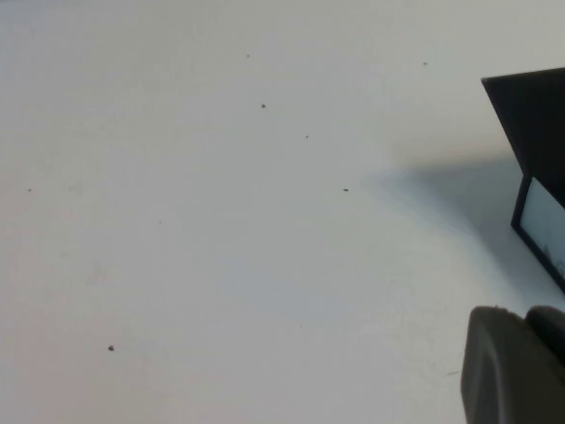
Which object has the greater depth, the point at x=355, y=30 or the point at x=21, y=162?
The point at x=355, y=30.
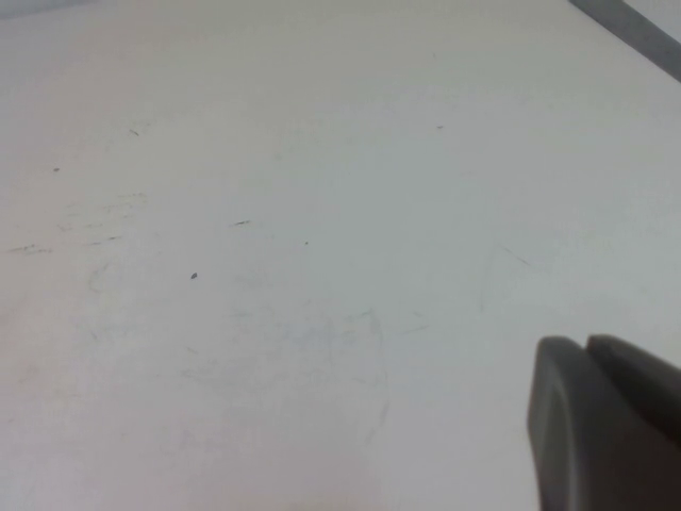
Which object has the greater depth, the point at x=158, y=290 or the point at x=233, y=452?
The point at x=158, y=290.
